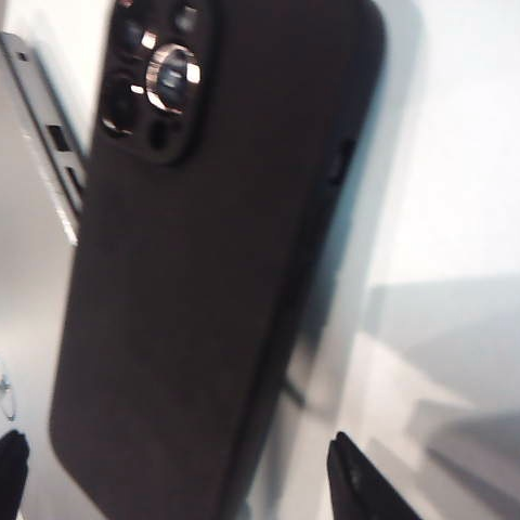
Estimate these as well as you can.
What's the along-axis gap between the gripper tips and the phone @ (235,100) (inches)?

Something like 2.0 inches.

